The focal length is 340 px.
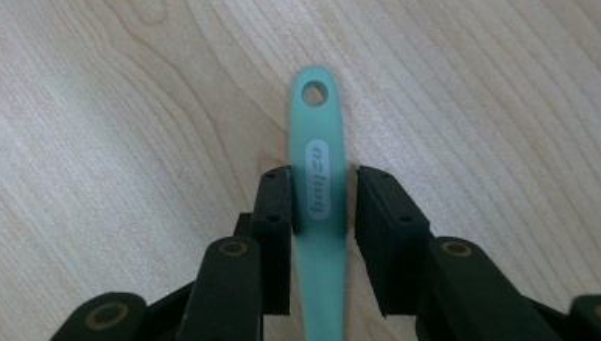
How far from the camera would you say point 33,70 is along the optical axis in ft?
0.354

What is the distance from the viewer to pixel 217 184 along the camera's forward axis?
0.113 m

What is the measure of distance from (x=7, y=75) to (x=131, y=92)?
0.133ft

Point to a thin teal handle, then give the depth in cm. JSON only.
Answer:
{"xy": [319, 187], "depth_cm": 9.0}

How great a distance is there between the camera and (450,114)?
0.110 meters

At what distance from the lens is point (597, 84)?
0.109 metres

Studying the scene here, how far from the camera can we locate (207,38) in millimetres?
108

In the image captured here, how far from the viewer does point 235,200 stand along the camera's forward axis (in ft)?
0.371

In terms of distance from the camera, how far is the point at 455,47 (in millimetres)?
108

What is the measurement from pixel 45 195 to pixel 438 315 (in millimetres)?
123

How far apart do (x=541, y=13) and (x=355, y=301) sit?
11.2 cm

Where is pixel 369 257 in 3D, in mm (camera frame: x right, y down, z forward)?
(17, 22, 85)

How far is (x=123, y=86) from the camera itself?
109 millimetres

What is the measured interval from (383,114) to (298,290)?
62 millimetres

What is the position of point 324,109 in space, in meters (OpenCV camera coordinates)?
(0.007, -0.017, 0.093)
